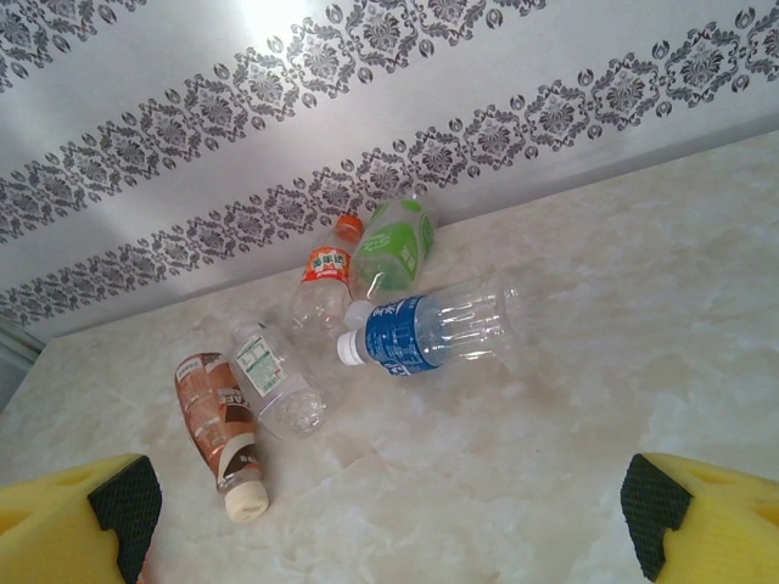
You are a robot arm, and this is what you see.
Once the picture is given a quarter turn to the right, is the brown bottle at (219, 426) positioned higher or lower than the blue-labelled bottle at (426, 331)?
(A) higher
(B) lower
Answer: (A)
Suppose you tipped the photo onto its side so its top edge faced right. Which of the white-labelled bottle at (274, 385) or the green bottle at (394, 243) would sit nearer the left edge?
(A) the white-labelled bottle
(B) the green bottle
Answer: (A)
Which direction should a lid resting on the brown bottle at (219, 426) be shifted in the image to cover the blue-labelled bottle at (426, 331) instead, left or right?
(A) right
(B) left
Answer: (A)
